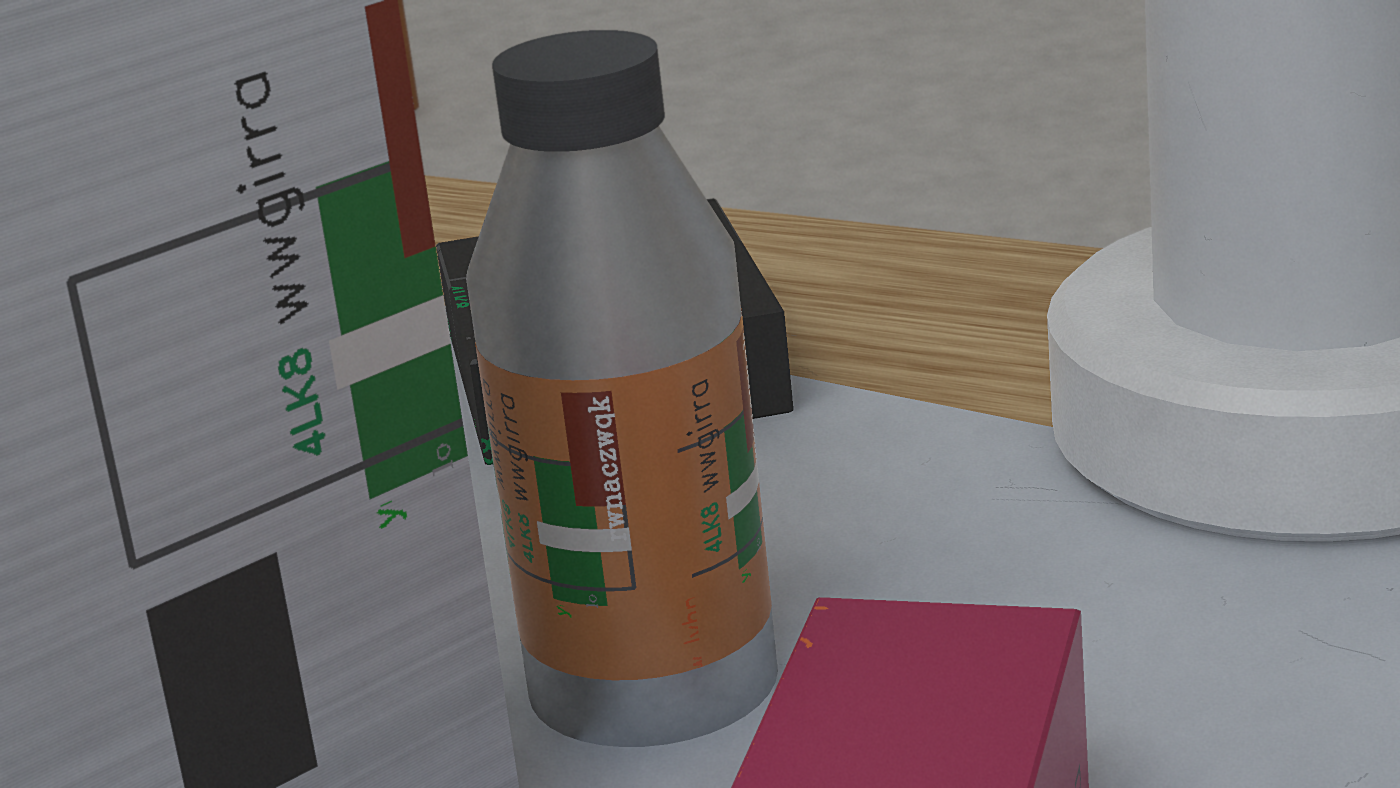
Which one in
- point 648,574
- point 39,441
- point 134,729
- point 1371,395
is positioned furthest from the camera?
point 1371,395

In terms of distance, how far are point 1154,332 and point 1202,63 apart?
63mm

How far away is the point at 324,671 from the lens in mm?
417

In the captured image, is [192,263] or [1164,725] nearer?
[192,263]

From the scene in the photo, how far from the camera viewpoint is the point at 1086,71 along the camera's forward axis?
3.84m

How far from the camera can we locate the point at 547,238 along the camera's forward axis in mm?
454

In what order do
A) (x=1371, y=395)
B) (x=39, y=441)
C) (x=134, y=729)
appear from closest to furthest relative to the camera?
(x=39, y=441) → (x=134, y=729) → (x=1371, y=395)

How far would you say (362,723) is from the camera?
425mm

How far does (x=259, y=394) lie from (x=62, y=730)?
2.32 inches

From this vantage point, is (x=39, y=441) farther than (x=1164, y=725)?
No

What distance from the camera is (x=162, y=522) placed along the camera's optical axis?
15.30 inches

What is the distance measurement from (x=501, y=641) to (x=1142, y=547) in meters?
0.14

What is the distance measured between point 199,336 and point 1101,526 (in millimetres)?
236

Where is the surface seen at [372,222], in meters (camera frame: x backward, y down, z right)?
(-0.400, -0.027, -0.051)

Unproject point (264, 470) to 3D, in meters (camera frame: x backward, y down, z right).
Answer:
(-0.399, 0.012, -0.068)

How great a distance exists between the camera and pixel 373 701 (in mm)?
425

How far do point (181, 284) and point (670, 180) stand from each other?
0.11 metres

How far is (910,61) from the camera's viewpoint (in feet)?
13.03

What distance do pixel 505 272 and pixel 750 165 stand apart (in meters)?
3.17

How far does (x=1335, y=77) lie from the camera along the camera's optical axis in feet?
1.69

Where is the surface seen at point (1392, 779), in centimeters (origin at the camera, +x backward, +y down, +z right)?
(-45.5, 6.9, 12.4)

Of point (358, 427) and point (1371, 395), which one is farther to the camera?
point (1371, 395)

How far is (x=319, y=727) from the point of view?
0.42m
